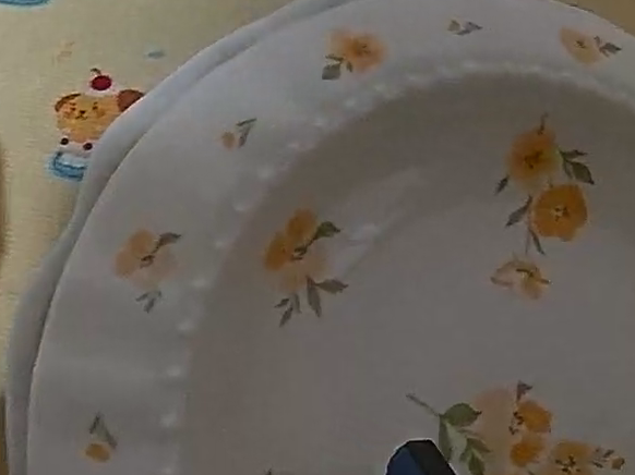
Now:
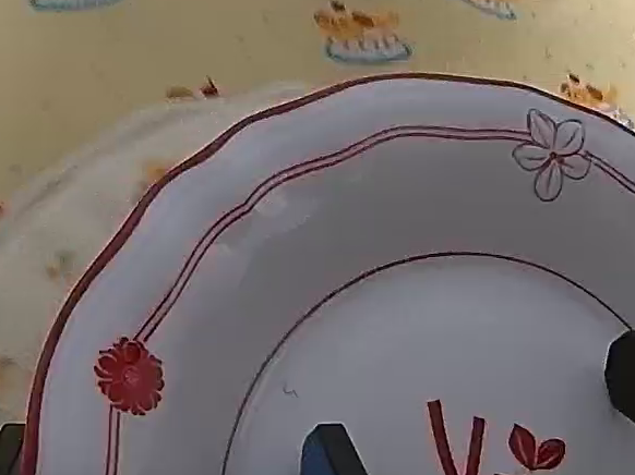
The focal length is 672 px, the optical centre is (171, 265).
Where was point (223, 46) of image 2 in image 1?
out of view
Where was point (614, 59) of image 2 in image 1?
out of view
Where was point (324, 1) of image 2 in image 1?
out of view
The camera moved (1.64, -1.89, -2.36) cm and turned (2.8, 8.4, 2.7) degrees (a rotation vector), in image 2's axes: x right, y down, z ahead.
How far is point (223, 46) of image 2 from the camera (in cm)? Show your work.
Same point in image 1: out of view, so can't triangulate
Estimated depth ≈ 23.8 cm
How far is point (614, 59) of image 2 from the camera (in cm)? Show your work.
Same point in image 1: out of view, so can't triangulate
Estimated depth ≈ 26.5 cm
